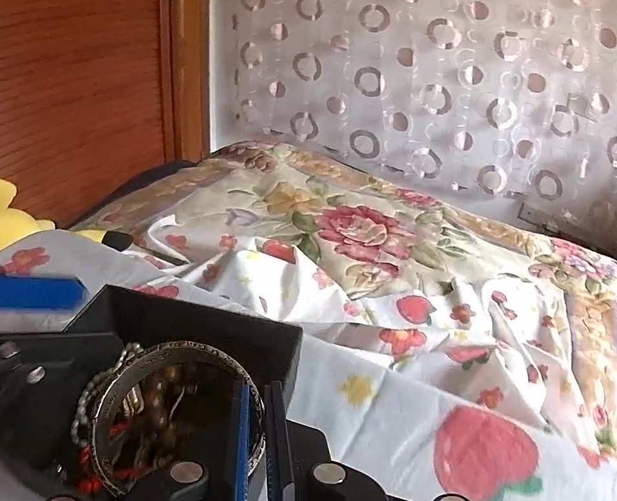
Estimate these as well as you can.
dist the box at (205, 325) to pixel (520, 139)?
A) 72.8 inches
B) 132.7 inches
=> A
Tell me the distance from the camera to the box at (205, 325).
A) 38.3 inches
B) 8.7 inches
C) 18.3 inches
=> B
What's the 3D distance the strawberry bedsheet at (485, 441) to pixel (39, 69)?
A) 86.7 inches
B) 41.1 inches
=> B
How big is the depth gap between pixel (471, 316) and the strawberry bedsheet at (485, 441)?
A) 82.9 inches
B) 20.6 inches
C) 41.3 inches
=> B
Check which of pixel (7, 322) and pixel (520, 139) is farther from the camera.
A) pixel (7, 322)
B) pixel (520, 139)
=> B
